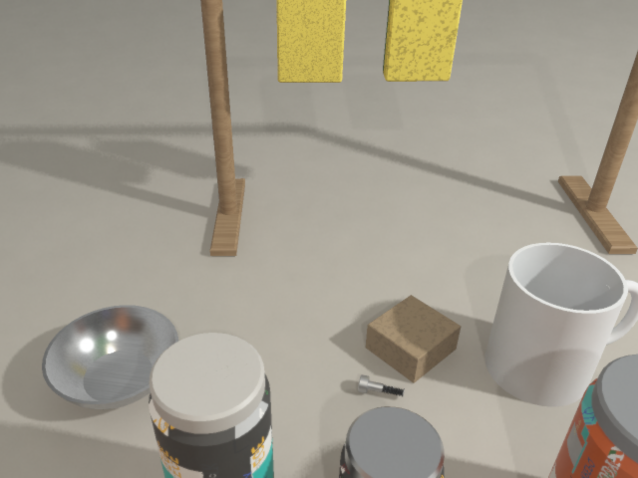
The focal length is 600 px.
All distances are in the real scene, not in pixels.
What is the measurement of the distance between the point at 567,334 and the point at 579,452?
131mm

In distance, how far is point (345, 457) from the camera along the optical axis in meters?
0.36

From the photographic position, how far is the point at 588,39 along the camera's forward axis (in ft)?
4.33

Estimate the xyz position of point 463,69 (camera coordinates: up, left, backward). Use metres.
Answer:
(0.326, -0.275, -1.173)

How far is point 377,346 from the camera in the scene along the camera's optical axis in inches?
21.92

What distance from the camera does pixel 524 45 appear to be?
1288mm

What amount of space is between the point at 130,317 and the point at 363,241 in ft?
0.94

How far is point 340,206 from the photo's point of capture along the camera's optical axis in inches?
30.41

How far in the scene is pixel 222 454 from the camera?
1.107 feet

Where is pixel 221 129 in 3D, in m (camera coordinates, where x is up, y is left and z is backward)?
(0.122, 0.109, -0.664)

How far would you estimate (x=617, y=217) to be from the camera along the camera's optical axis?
763 millimetres

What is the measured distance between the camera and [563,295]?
555 millimetres

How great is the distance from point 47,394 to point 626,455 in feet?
1.46

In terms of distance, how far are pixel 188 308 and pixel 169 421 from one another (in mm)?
288

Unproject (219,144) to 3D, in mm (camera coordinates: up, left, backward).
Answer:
(107, 113, -675)

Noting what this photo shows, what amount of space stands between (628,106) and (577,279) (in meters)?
0.25

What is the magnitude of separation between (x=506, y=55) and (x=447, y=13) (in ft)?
2.35

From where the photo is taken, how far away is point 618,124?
687mm
